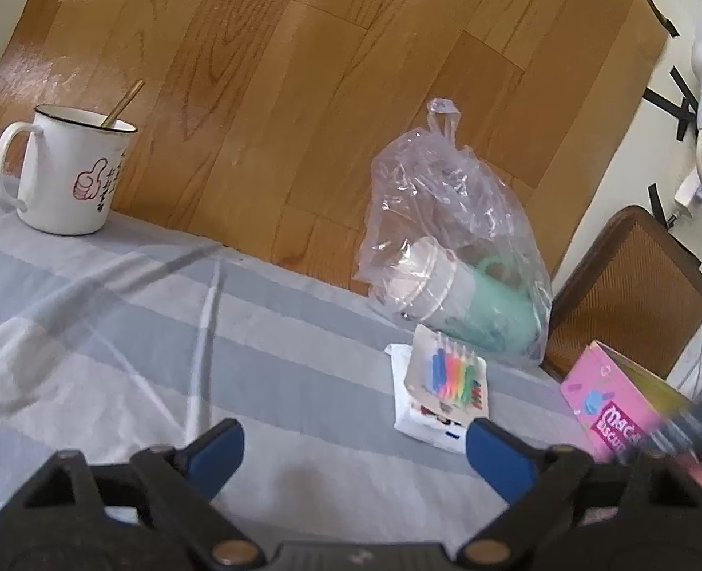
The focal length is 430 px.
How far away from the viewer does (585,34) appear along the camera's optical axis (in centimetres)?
39.1

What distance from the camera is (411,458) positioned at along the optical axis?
217 millimetres

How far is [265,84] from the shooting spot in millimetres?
403

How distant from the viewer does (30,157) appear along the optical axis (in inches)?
9.38

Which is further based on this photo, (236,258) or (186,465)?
(236,258)

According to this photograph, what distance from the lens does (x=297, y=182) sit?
1.444 ft

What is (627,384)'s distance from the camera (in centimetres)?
33.0

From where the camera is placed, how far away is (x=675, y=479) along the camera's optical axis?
6.1 centimetres

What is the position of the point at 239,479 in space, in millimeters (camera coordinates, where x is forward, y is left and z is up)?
(157, 46, -78)

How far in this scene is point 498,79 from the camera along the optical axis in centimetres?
41.6

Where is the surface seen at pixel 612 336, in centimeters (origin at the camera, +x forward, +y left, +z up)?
(56.4, -40.2, -7.1)

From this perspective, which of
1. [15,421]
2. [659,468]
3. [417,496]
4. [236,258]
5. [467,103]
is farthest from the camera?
[467,103]

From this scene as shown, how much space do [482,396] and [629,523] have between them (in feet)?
0.800

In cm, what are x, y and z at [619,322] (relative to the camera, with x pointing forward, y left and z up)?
(55.5, -40.9, -4.9)

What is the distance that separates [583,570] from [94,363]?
0.203 meters

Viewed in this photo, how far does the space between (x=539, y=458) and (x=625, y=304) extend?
22.79 inches

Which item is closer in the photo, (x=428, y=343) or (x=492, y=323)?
(x=428, y=343)

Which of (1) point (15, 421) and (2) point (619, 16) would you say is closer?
(1) point (15, 421)

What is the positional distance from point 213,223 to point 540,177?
382mm

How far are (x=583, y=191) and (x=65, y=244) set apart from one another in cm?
56.5

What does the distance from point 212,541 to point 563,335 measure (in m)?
0.596

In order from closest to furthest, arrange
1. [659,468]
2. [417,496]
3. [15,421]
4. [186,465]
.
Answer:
[659,468], [186,465], [15,421], [417,496]

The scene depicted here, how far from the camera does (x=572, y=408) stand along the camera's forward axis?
398 mm
